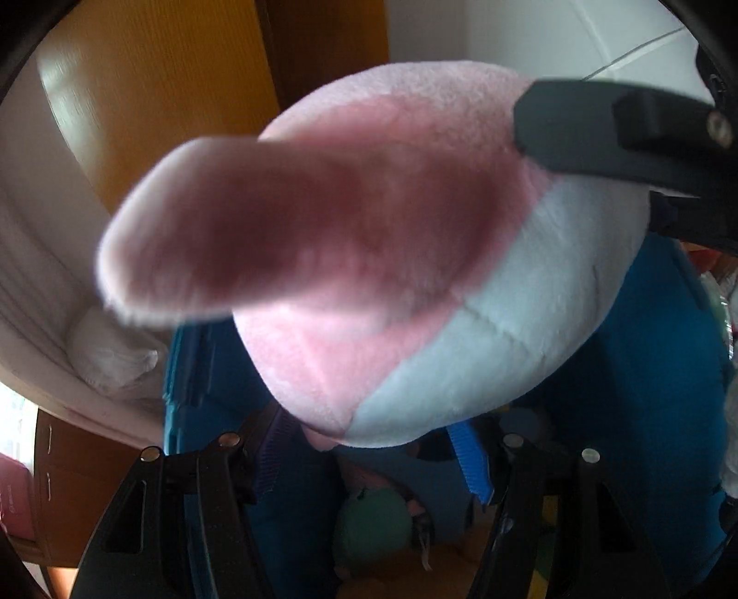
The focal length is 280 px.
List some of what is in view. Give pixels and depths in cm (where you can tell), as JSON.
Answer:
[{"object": "white bag", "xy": [110, 355]}, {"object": "open blue bin", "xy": [655, 368]}, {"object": "green plush", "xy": [373, 525], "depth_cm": 20.5}]

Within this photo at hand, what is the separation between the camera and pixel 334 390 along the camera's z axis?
77 millimetres

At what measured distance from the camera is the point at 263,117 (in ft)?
0.728

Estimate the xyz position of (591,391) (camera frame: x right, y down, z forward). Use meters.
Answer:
(0.280, 0.101, 0.266)

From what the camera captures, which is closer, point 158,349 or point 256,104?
point 256,104

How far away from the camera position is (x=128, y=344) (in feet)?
1.804

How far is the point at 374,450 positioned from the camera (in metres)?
0.269

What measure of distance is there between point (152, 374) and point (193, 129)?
674 millimetres

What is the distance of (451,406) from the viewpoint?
0.234 ft

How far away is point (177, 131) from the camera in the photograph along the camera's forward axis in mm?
208

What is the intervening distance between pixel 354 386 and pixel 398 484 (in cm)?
24.2

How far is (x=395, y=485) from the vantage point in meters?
0.254

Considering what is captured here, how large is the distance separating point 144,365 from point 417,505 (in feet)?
2.363

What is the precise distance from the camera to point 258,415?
0.089m

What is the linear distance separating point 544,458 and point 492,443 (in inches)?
0.68

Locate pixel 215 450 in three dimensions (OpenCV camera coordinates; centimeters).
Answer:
(-4.5, 4.1, 6.8)

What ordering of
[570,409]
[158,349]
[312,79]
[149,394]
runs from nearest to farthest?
[312,79], [570,409], [158,349], [149,394]
